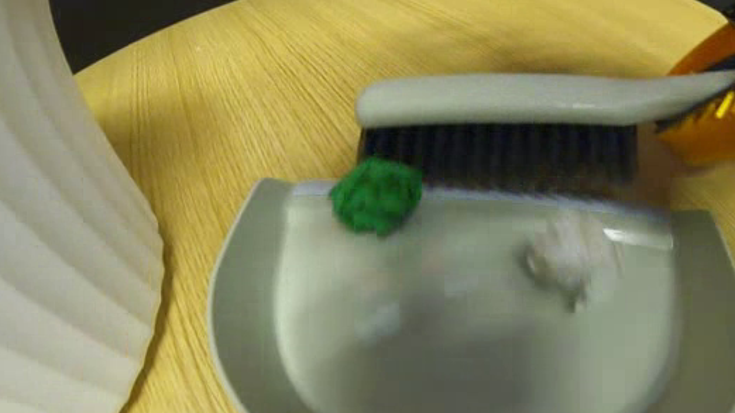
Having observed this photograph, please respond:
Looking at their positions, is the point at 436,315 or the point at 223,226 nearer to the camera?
the point at 436,315

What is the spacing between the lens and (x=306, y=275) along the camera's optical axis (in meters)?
0.184

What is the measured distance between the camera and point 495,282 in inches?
6.67

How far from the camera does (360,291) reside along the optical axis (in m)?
0.177

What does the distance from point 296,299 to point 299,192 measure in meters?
0.056

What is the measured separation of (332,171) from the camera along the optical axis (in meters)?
0.241

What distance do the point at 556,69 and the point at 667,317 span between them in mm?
219

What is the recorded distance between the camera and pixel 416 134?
0.612ft

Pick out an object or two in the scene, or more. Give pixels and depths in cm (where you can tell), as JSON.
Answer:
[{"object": "green crumpled wad", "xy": [378, 198]}, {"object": "white crumpled wad", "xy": [567, 257], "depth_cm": 15.7}, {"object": "dustpan", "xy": [490, 382], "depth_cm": 14.6}, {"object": "small broom", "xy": [504, 119]}]

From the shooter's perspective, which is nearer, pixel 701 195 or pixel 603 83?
pixel 603 83

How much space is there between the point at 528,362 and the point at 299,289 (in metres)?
0.097

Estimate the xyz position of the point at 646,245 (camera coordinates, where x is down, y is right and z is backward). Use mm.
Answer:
(14, 118, -166)

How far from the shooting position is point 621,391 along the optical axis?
5.19 inches

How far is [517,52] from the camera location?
306 mm

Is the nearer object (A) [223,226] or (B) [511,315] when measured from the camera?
(B) [511,315]

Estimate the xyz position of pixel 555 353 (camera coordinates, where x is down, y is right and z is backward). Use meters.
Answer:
(0.060, 0.069, -0.148)

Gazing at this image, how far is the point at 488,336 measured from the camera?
0.157 m

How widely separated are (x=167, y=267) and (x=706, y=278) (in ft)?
0.816
